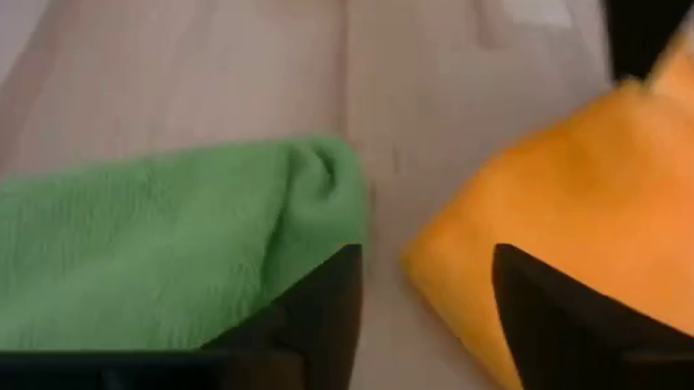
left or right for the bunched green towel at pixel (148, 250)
Left.
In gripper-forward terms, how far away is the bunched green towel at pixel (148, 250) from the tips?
About 1.2 cm.
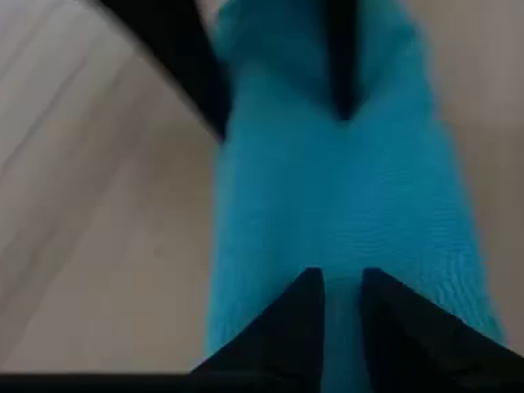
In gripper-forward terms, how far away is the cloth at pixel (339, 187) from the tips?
About 2.9 cm.
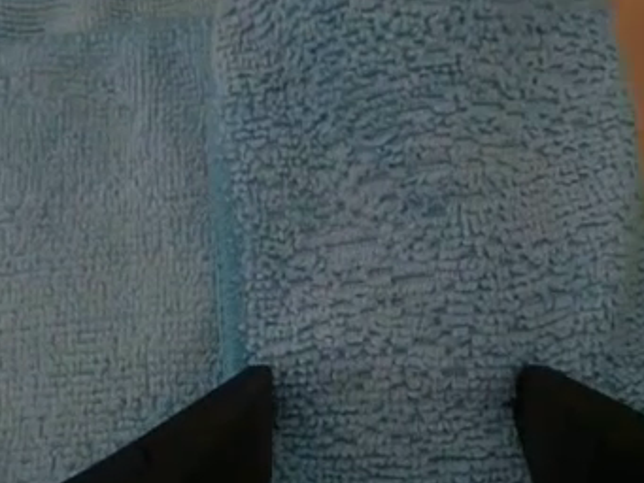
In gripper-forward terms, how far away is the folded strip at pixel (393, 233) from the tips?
About 1.4 cm.
